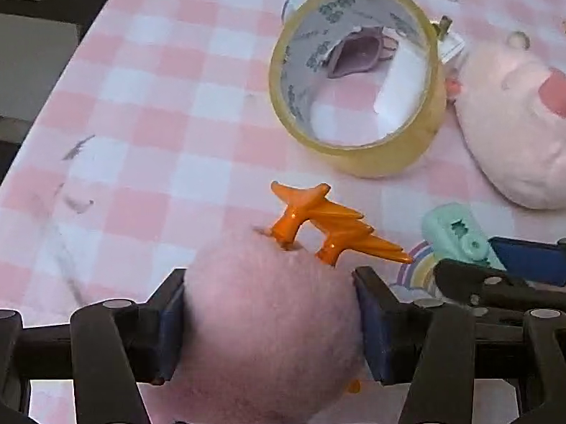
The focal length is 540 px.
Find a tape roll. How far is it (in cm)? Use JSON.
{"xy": [340, 9], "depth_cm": 26.9}
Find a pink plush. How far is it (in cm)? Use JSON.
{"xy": [536, 132], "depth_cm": 23.6}
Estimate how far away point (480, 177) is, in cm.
29.3
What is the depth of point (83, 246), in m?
0.224
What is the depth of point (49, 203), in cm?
23.5
